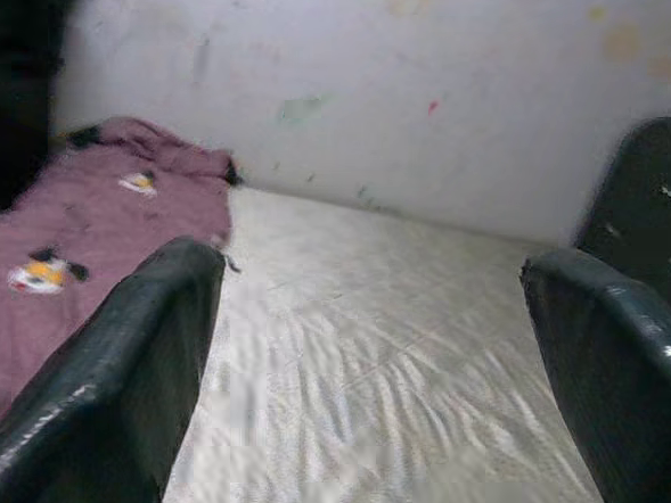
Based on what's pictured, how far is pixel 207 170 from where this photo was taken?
1.287 m

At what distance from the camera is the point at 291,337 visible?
2.620ft

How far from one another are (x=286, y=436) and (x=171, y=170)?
35.08 inches

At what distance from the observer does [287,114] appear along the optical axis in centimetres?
138.4

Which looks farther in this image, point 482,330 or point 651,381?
point 482,330

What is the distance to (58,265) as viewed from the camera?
788 mm

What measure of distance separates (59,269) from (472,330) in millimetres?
784

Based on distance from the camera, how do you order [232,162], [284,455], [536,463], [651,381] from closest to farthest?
[651,381] → [284,455] → [536,463] → [232,162]

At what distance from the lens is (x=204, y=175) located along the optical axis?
1.276 m

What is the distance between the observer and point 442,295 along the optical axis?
3.537 ft

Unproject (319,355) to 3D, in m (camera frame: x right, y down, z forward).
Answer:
(-0.026, 0.173, 0.773)

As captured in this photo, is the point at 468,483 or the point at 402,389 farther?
the point at 402,389

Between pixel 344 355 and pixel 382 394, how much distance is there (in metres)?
0.097

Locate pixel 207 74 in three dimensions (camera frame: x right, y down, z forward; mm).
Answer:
(-365, -508, 1316)

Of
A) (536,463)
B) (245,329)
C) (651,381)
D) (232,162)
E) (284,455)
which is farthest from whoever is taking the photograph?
(232,162)

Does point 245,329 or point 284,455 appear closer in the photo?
point 284,455

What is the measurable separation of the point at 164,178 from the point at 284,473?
0.867m

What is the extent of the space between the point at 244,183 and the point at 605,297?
1417mm

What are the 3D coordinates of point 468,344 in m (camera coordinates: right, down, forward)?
(0.265, 0.184, 0.920)

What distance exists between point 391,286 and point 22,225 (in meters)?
0.749

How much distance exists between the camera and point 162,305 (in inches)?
2.75

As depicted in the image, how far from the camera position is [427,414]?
0.711 meters

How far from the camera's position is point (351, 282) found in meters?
1.025
